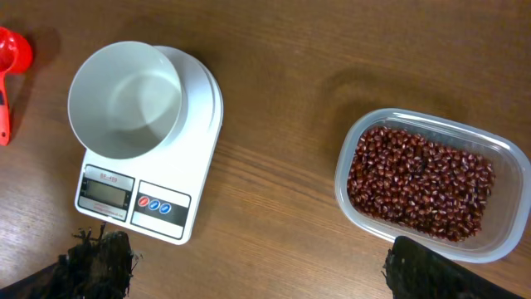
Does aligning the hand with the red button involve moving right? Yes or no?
No
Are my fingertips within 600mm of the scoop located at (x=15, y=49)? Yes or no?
Yes
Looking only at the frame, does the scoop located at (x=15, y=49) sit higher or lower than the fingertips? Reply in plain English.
In the frame, the scoop located at (x=15, y=49) appears higher than the fingertips.
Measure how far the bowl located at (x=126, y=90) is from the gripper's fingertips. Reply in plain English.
From the end effector fingertips to the bowl located at (x=126, y=90) it is 287mm.
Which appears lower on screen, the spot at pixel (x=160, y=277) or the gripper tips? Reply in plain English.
The spot at pixel (x=160, y=277) is lower in the image.
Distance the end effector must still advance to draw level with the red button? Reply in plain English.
Only counting the approach direction, the red button is forward of the fingertip plane by 193mm.
